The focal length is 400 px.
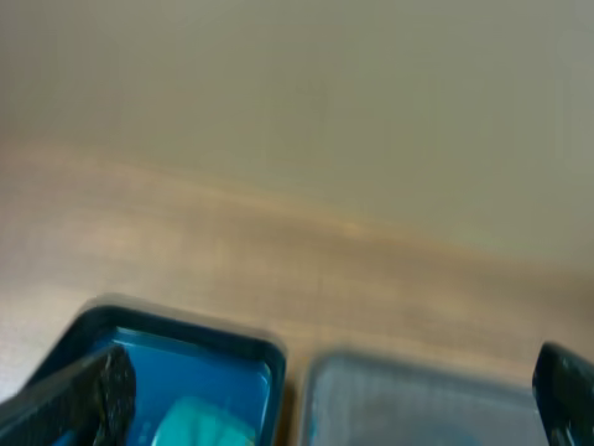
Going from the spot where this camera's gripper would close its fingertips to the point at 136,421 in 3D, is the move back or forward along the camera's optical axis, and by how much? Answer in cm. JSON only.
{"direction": "forward", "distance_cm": 24.0}

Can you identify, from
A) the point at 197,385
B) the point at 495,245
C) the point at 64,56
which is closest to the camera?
the point at 197,385

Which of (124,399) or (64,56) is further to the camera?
(64,56)

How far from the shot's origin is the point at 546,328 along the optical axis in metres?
0.534

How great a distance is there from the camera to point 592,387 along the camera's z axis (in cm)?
6.9

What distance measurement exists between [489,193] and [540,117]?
13.4 cm

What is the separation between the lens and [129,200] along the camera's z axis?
1.793 feet

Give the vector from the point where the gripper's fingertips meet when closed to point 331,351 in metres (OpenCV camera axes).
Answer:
(0.029, 0.102, 0.331)

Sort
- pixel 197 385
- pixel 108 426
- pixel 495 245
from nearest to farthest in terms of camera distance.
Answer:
pixel 108 426 → pixel 197 385 → pixel 495 245

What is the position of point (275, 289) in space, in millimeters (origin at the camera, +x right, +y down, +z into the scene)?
(-25, 79, 483)

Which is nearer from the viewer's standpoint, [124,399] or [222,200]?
[124,399]

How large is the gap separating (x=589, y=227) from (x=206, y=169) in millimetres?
633

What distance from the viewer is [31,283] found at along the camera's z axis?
16.50 inches

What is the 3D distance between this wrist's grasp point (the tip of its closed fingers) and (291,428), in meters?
0.302

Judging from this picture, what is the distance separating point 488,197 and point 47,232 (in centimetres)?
59.8

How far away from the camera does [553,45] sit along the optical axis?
18.39 inches

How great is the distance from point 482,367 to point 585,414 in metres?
0.438

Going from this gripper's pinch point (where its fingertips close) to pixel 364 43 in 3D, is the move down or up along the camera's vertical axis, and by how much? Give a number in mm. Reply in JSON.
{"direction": "up", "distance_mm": 257}

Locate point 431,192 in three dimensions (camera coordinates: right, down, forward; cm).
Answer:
(21.2, -4.8, 61.6)

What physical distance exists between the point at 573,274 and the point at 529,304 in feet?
0.557

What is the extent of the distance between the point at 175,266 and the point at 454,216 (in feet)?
1.424

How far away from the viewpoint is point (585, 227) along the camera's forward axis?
0.625m

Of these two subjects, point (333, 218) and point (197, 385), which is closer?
point (197, 385)

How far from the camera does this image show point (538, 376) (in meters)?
0.089

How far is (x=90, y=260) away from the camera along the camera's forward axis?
0.457 metres

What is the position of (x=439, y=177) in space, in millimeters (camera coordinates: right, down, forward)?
(219, -69, 598)

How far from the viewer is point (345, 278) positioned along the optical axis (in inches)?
20.66
